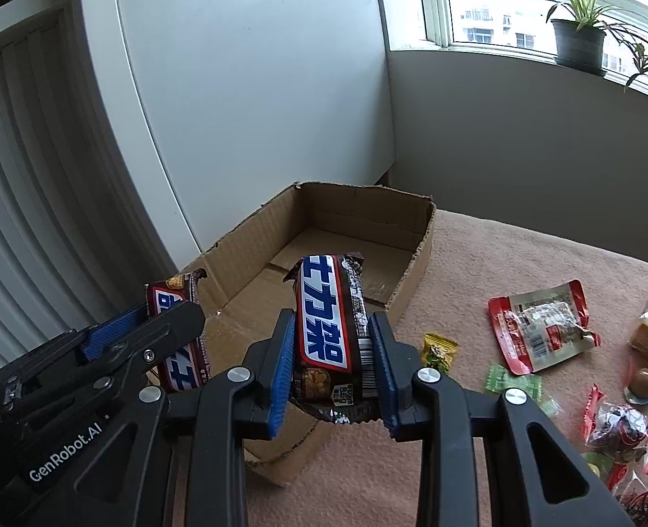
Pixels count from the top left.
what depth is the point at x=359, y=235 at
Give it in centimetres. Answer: approximately 32.5 centimetres
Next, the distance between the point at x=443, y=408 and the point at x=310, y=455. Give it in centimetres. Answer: approximately 12.7 centimetres
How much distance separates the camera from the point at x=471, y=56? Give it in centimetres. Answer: approximately 48.7 centimetres
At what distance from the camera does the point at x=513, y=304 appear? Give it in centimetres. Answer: approximately 22.0 centimetres
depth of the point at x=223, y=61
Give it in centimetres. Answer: approximately 27.0 centimetres
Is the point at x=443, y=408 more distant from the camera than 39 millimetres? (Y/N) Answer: Y
